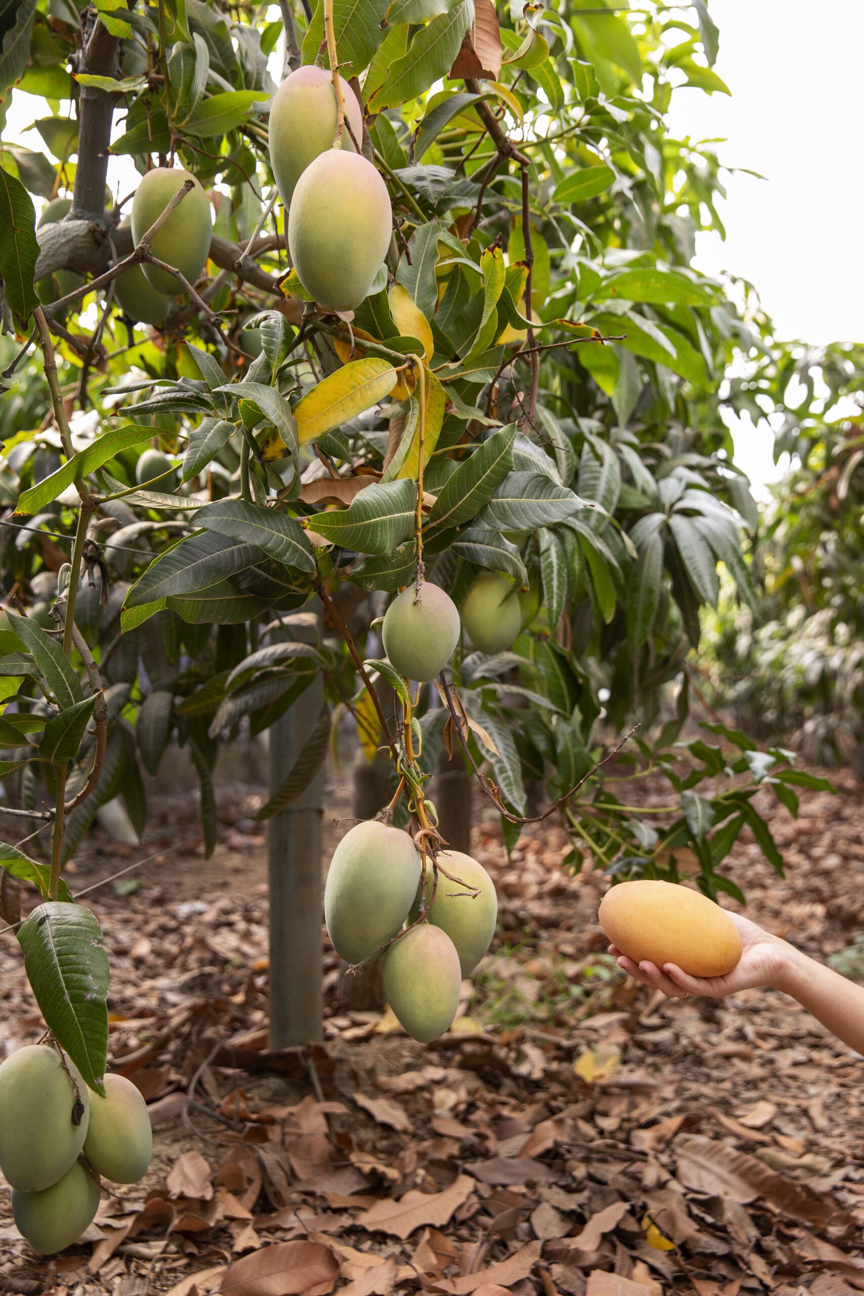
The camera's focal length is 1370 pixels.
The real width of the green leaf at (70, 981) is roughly 5.3 cm.
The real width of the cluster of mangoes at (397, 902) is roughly 15.9 cm.
